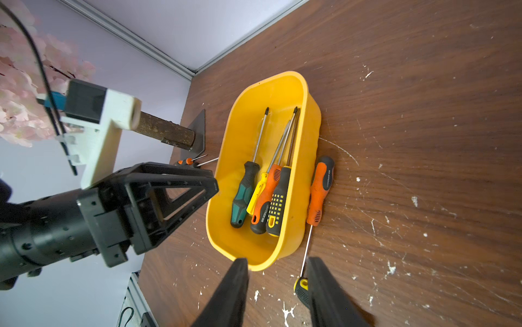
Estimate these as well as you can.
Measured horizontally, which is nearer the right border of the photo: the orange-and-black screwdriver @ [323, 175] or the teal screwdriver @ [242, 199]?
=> the orange-and-black screwdriver
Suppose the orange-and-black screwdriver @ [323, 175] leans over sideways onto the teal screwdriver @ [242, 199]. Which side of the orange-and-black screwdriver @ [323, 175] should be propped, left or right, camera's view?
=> left
